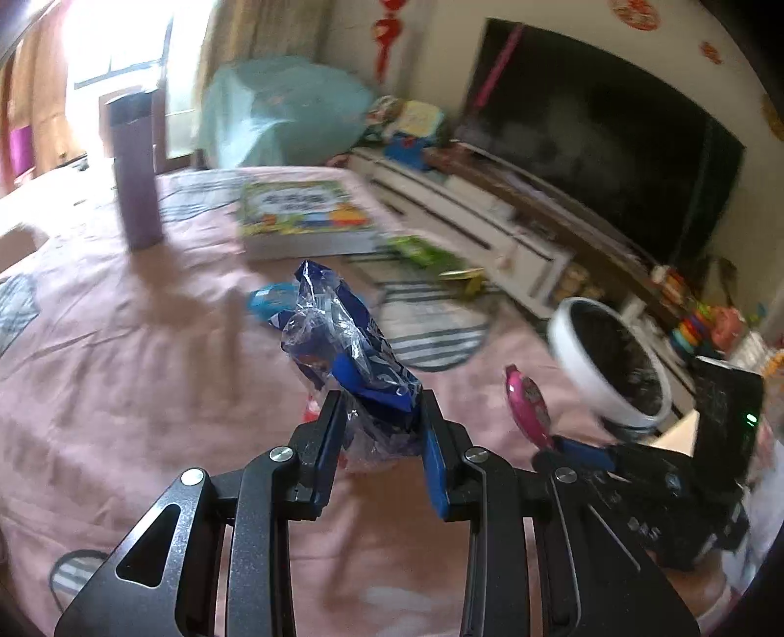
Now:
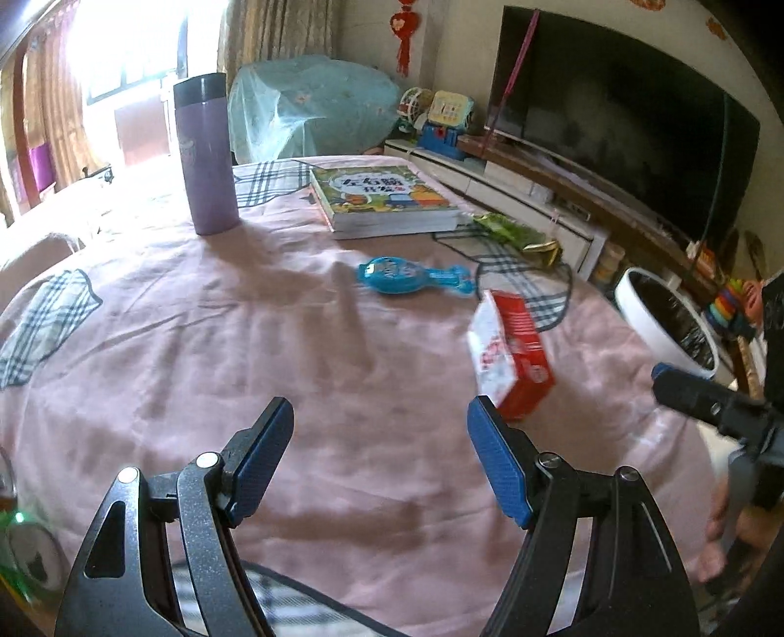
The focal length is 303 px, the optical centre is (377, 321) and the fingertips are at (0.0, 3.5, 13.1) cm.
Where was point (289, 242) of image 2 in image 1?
[200, 263]
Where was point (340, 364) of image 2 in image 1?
[211, 395]
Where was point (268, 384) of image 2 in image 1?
[148, 409]
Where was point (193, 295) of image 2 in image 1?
[106, 314]
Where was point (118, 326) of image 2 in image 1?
[47, 338]
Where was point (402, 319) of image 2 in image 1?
[280, 352]
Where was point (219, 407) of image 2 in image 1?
[111, 425]
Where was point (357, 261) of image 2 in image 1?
[253, 287]
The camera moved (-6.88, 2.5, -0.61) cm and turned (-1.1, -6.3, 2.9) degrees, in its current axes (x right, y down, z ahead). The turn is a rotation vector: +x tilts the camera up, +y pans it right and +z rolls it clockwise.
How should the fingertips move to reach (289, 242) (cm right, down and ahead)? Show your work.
In image 1: (200, 263)
Lens distortion: too large to triangulate
Estimated depth ≈ 30.4 cm
Right of the camera ≈ -9.3 cm
Down from the camera ≈ -8.4 cm
From the fingertips = (right, down, depth) − fingertips = (-9.3, -8.4, 30.4) − (0.0, 3.5, 13.1) = (-9.3, -11.9, 17.3) cm
If I closed now, would that point be between the fingertips? no
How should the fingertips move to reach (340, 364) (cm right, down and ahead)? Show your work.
In image 1: (211, 395)
Lens distortion: too large to triangulate
Estimated depth ≈ 20.5 cm
Right of the camera = (x − centre x) × depth ÷ focal length = (340 − 377) × 20.5 ÷ 303 = -2.5 cm
Down from the camera = (y − centre y) × depth ÷ focal length = (364 − 321) × 20.5 ÷ 303 = 2.9 cm
From the fingertips = (right, down, depth) − fingertips = (-2.5, 2.9, 20.5) − (0.0, 3.5, 13.1) = (-2.5, -0.6, 7.4) cm
If I closed now, would that point be between the fingertips? no
